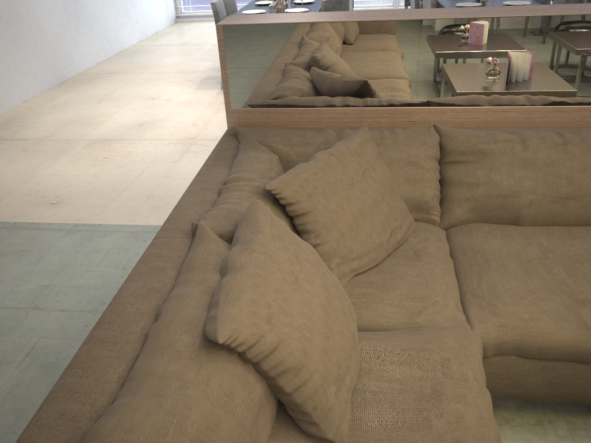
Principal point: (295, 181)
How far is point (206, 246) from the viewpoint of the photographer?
1.19m

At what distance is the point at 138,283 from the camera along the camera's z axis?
1.13 m

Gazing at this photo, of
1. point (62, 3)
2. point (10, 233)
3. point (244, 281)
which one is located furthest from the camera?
point (62, 3)

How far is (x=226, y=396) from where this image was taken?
2.92 feet

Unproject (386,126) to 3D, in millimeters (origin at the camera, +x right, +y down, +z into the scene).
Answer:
(349, -212, 1957)

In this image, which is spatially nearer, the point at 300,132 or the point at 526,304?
the point at 526,304

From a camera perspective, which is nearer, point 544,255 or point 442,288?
point 442,288

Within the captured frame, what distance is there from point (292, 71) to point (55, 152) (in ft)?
7.58

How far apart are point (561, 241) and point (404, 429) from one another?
34.5 inches

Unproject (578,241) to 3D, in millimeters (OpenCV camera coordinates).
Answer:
(875, 188, 1578)

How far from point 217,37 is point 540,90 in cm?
118

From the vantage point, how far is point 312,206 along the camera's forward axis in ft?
4.70

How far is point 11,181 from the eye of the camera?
3.13m

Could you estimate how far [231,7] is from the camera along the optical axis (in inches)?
202

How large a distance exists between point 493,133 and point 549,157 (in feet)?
0.61

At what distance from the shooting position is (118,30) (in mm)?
6422

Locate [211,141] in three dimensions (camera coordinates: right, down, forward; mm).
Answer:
(-586, -278, 3560)

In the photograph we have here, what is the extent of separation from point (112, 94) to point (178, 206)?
3.68 meters

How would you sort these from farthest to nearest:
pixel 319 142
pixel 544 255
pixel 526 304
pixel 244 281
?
pixel 319 142 → pixel 544 255 → pixel 526 304 → pixel 244 281

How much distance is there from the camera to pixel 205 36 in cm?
715

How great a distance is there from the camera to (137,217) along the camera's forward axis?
2653 mm

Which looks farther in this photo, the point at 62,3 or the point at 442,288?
the point at 62,3

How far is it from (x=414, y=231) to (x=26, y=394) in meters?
1.37
